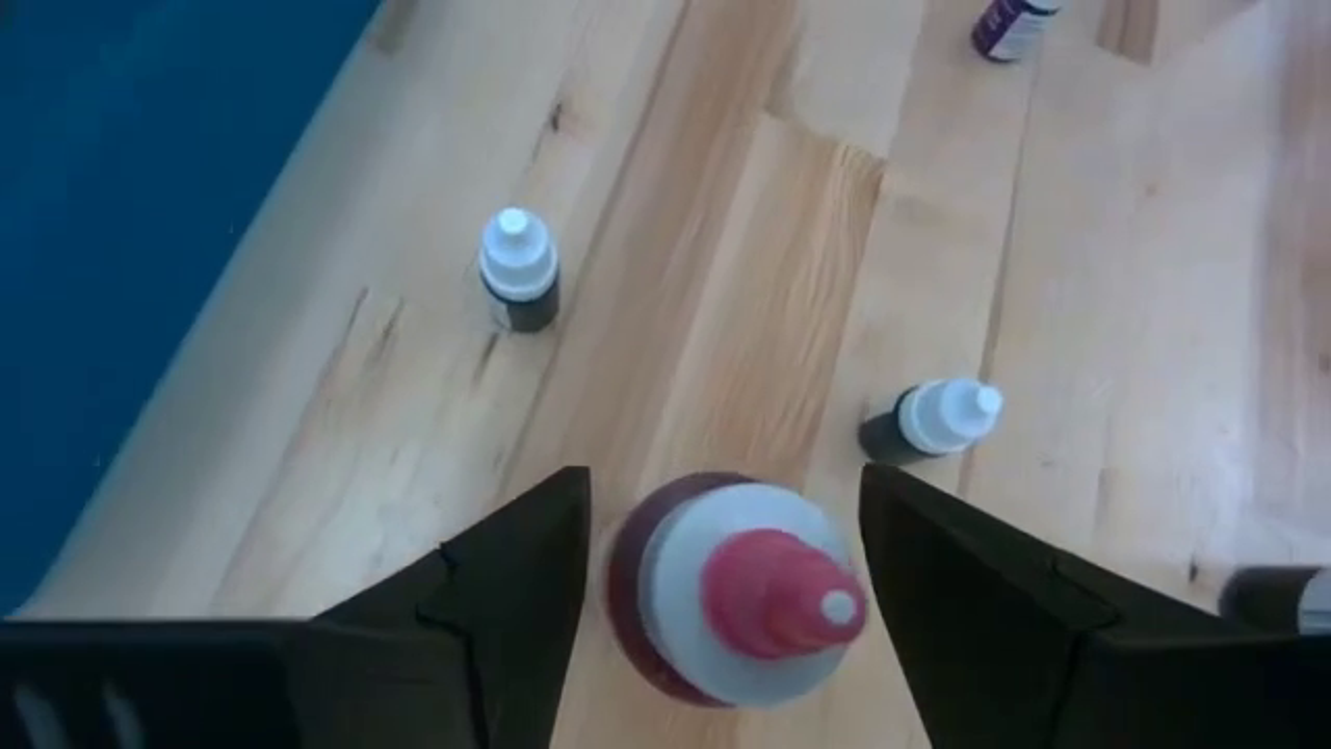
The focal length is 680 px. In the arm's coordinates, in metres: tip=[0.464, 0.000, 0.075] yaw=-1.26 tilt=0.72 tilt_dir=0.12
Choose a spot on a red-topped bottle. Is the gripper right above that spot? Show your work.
Red-topped bottle: pixel (741, 593)
Going straight down, the gripper lands at: (732, 499)
Error right in the image ~ -0.006 m
Error up in the image ~ -0.016 m
Image right, in the arm's axes = (cos(yaw), sin(yaw)) = (cos(-1.26), sin(-1.26)) = (0.306, -0.952)
Image up, in the arm's axes = (-sin(yaw), cos(yaw)) = (0.952, 0.306)
Move = error right * image right + error up * image up = -0.006 * (0.306, -0.952) + (-0.016) * (0.952, 0.306) = (-0.017, 0.001) m
Goal = tip + move = (0.464, 0.000) + (-0.017, 0.001) = (0.447, 0.001) m
Distance to move = sqrt((-0.017)**2 + 0.001**2) = 0.017 m
Lined up (within 0.02 m)? 0.017 < 0.02, so yes
